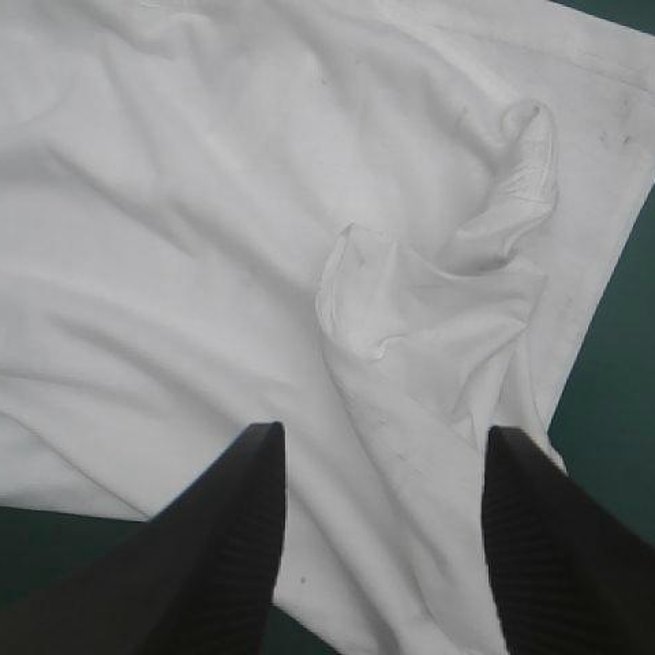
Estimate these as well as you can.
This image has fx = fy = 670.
Quick one: lateral offset from the jaws to the T-shirt at (148,205)?
A) left by 11.3 cm B) right by 11.3 cm
Answer: A)
fingertips to the T-shirt at (148,205), forward component along the approach axis only?
A) 21.9 cm B) 5.5 cm C) 11.0 cm
Answer: A)
Side offset from my fingertips to the raised wrinkle at (487,239)?
A) left by 4.3 cm B) right by 4.3 cm
Answer: B)
how far do the fingers have to go forward to get to the raised wrinkle at (487,239)
A) 7.9 cm B) 15.9 cm C) 5.5 cm D) 11.2 cm
Answer: B)
